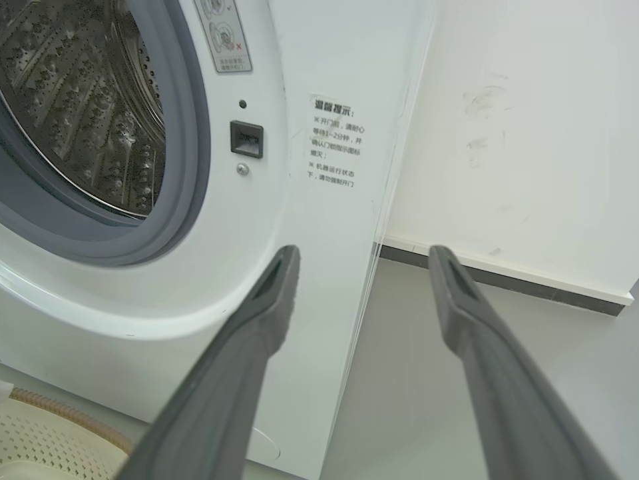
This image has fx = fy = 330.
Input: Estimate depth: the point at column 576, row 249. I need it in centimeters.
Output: 76 centimeters
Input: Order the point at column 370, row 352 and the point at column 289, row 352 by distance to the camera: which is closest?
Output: the point at column 289, row 352
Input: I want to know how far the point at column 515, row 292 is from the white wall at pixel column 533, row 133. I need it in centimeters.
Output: 44 centimeters
